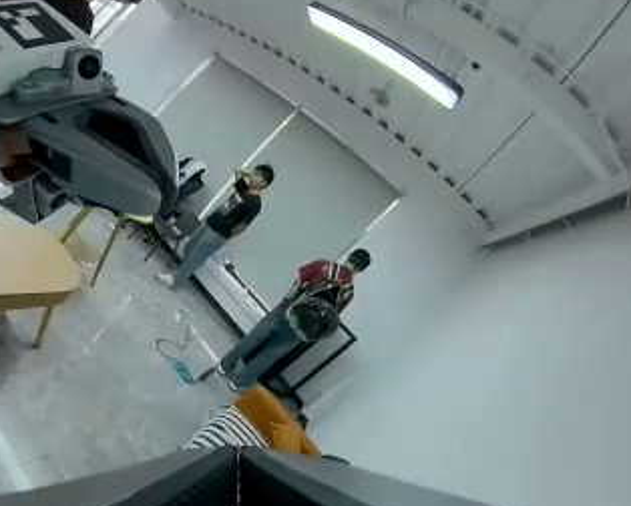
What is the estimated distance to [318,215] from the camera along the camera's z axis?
11.614 feet

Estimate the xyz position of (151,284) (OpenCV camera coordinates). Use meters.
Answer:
(-1.496, 0.259, 2.506)

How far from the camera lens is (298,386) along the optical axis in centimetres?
298.2

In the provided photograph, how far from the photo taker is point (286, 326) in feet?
7.52

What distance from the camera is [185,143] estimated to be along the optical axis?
381.4 cm

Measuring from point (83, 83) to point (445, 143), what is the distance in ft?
10.13

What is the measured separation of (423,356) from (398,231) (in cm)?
149.9

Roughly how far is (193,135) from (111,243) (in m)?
2.66

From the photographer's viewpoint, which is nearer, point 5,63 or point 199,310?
point 5,63

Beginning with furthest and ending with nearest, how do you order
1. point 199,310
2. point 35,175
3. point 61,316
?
point 199,310, point 61,316, point 35,175

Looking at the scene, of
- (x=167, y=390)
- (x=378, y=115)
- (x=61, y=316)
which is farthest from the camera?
(x=378, y=115)

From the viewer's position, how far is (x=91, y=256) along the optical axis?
5.099 feet

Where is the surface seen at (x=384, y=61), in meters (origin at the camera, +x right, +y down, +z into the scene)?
(0.476, -1.218, 1.860)

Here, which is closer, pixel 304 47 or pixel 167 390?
pixel 167 390

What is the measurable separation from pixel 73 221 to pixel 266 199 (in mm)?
2408

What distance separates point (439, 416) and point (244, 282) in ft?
8.71

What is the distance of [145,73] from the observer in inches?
153.53

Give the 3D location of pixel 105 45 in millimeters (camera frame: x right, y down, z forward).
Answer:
(-3404, -3875, 4109)

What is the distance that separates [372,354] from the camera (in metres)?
3.05

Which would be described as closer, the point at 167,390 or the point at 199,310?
the point at 167,390

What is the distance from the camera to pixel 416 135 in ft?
10.03

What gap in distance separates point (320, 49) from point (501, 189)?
216.4 cm

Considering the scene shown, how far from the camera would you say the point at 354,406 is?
7.543 feet
